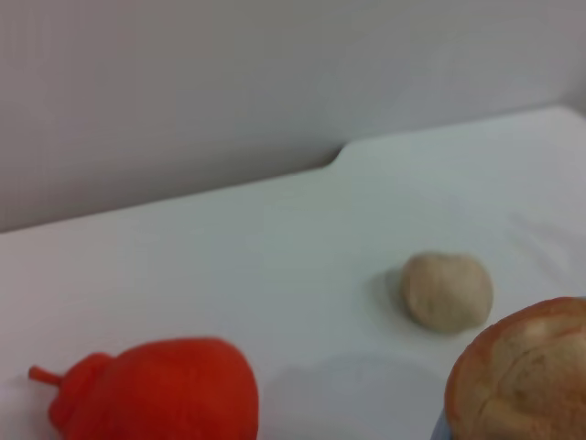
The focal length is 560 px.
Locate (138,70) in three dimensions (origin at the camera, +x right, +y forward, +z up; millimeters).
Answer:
(-82, 313, 85)

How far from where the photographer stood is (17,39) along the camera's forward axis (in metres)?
0.264

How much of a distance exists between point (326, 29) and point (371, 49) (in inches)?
2.14

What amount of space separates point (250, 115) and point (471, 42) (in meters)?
0.214

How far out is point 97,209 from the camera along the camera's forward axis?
0.377 metres

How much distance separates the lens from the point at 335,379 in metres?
0.316

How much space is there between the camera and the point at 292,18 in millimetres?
346

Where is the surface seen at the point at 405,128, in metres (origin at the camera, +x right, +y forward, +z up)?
(0.112, 0.528, 0.089)

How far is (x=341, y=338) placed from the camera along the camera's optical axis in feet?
1.108

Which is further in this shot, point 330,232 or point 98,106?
point 330,232

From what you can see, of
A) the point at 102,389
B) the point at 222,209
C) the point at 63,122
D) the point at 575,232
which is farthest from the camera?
the point at 575,232

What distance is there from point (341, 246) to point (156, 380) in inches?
8.05

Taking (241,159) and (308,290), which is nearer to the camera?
(308,290)

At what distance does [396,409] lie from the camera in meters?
0.315

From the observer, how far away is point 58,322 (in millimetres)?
289

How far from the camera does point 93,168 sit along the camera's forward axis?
1.143 feet

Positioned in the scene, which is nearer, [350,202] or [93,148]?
[93,148]

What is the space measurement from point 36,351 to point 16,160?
0.358 feet

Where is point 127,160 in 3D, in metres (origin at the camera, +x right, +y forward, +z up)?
(-0.102, 0.359, 0.040)

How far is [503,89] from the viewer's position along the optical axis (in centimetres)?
57.5

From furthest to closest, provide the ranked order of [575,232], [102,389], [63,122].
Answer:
[575,232], [63,122], [102,389]

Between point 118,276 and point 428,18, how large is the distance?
289mm

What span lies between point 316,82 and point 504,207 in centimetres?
21.4
